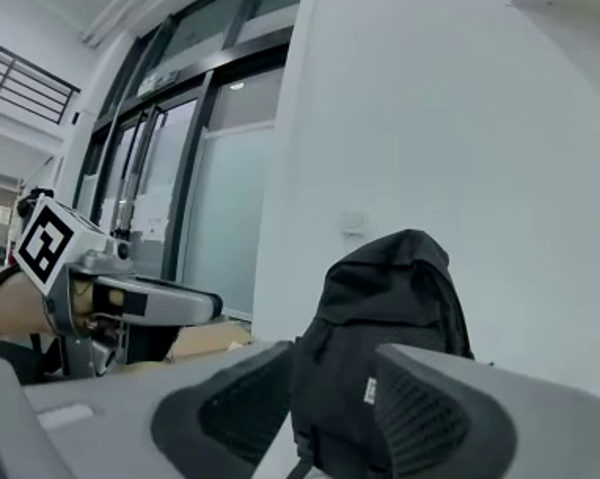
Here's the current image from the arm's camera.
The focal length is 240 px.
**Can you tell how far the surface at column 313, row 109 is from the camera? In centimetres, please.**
93.2

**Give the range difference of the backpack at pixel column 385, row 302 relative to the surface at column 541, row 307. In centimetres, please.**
-18.0

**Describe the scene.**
A black bag stands upright in front of a plain white wall, seen between the two jaws of a gripper. On the left, another gripper-like device carries a cube with a black and white marker, and behind it are tall dark-framed glass doors. A railing is visible high up at the left edge.

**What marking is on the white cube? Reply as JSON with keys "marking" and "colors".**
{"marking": "square fiducial-style tag", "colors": ["black", "white"]}

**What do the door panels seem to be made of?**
Glass, partly frosted

